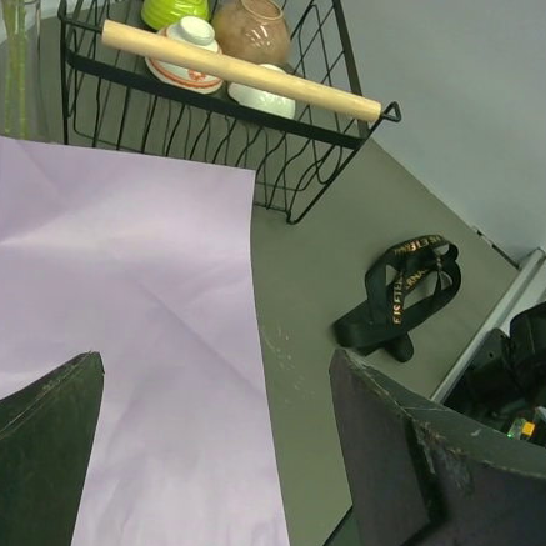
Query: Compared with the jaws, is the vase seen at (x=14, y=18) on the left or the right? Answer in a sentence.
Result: Horizontally, the vase seen at (x=14, y=18) is offset from the gripper to the left.
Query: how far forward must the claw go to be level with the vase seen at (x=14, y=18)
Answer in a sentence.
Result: Counting only the direction the gripper points, the vase seen at (x=14, y=18) is ahead of the jaw tips by 0.314 m.
